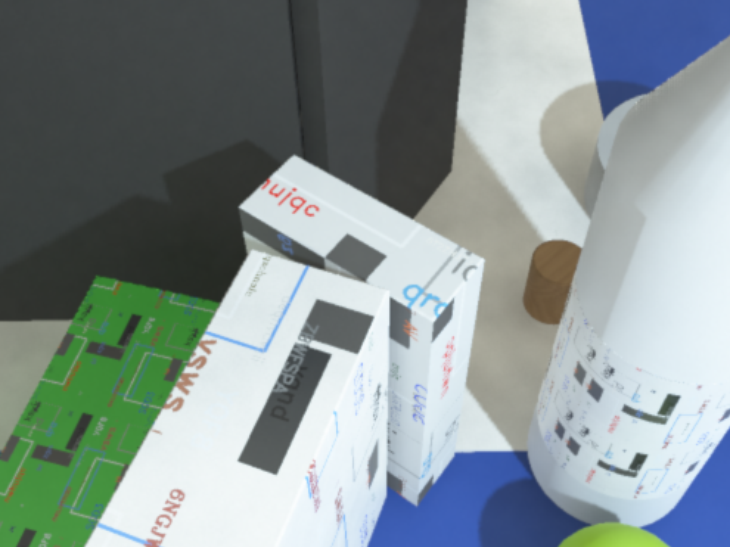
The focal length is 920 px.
What depth would a depth sensor at the camera report for the spot at (562,255)? Answer in a sentence. Answer: It's 0.532 m away.
How far is the spot at (201,354) from me, looking through this camera? Answer in a sentence. Answer: That's 0.322 m.
The cylinder seen at (550,279) further away than the bottle seen at (710,242)? Answer yes or no. Answer: Yes.
Depth to the spot at (426,131), please. Tell me briefly. Answer: Close to 0.549 m.
What is the distance between the camera and the spot at (569,78)? Tell me briefly. Answer: 0.682 m from the camera.
What's the camera depth reading for the spot at (289,478)? Answer in a sentence. Answer: I'd say 0.294 m.
